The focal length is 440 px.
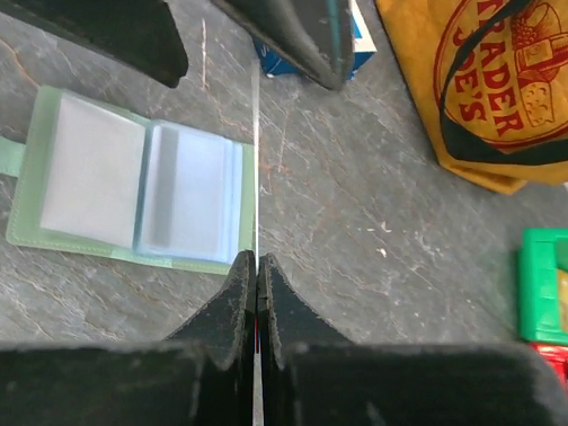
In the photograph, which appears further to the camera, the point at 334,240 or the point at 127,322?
the point at 334,240

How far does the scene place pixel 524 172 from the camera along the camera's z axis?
43.3 cm

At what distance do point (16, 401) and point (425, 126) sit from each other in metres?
0.490

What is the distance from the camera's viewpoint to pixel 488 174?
48.6cm

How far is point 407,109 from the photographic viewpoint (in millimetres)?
476

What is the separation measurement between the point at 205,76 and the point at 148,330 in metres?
0.201

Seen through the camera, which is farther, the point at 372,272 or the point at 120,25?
the point at 372,272

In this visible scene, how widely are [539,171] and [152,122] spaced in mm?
356

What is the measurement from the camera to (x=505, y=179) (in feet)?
1.621

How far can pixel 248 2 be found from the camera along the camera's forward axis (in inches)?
3.50

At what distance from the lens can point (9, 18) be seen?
0.921 feet

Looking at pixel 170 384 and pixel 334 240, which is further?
pixel 334 240

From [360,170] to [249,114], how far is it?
0.119m

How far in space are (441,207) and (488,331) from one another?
0.132 meters

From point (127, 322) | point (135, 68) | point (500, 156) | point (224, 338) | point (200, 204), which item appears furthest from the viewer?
point (500, 156)

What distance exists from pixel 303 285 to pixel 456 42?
275 mm

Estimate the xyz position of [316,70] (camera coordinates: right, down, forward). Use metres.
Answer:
(0.008, -0.036, 0.111)

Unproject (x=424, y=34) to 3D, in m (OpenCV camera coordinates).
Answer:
(0.143, -0.182, 0.453)

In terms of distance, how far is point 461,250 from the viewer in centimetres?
46.1

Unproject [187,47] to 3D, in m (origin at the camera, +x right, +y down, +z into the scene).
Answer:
(-0.077, -0.132, 0.349)

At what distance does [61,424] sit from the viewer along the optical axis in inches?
1.18

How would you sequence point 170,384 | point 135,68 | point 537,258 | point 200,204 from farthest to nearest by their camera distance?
point 537,258 > point 200,204 > point 135,68 > point 170,384

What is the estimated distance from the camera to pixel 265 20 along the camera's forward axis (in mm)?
94
